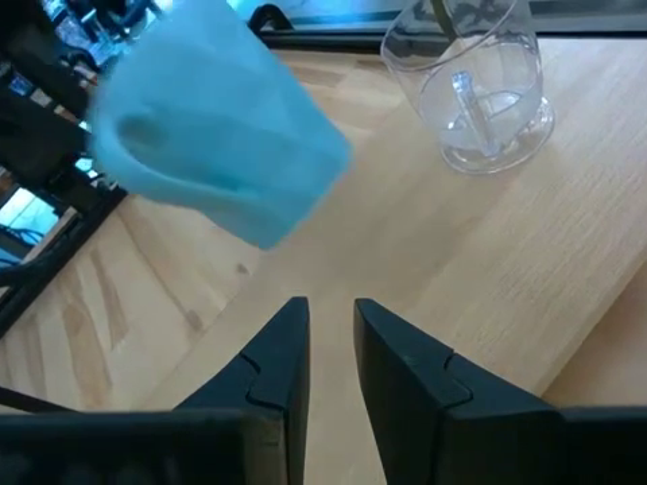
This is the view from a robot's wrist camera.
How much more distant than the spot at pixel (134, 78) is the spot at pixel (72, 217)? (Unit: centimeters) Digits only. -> 54.2
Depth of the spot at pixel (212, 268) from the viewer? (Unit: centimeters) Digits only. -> 44.7
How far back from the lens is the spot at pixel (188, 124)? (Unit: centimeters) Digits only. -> 17.3
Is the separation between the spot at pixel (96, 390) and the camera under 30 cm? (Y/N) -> N
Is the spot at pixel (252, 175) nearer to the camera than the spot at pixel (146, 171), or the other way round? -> spot at pixel (146, 171)
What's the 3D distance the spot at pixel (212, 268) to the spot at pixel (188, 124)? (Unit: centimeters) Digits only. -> 29.0
